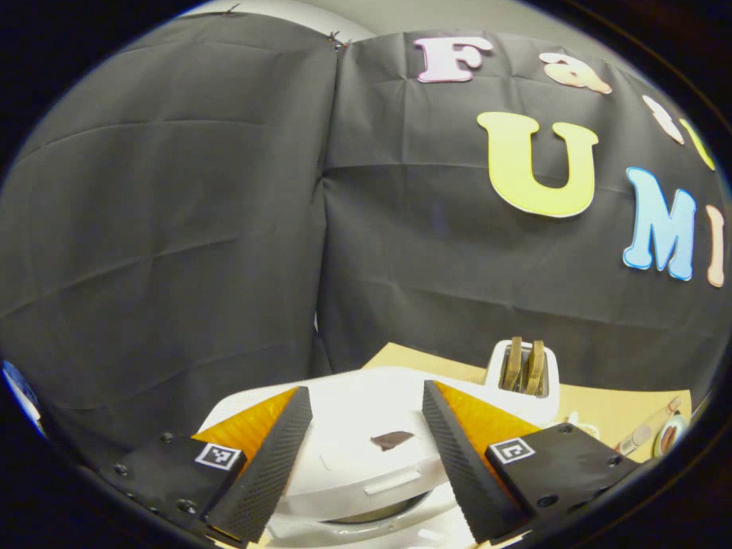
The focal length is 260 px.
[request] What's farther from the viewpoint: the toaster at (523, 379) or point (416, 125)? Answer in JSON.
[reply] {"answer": "point (416, 125)"}
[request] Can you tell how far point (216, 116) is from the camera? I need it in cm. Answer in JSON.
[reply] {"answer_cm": 48.6}
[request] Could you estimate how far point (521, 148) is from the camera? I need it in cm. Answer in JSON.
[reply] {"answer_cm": 49.2}
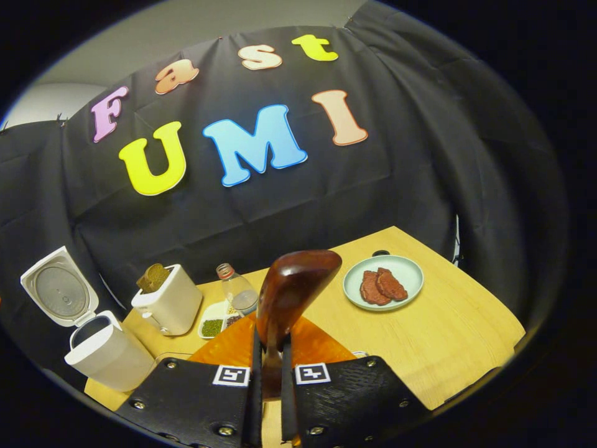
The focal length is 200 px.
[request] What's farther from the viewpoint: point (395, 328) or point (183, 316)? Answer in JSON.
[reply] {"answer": "point (183, 316)"}
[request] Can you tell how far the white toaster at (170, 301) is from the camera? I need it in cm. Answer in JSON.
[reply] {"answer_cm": 41.6}
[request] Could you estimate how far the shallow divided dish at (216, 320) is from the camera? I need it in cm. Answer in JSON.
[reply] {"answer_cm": 45.2}
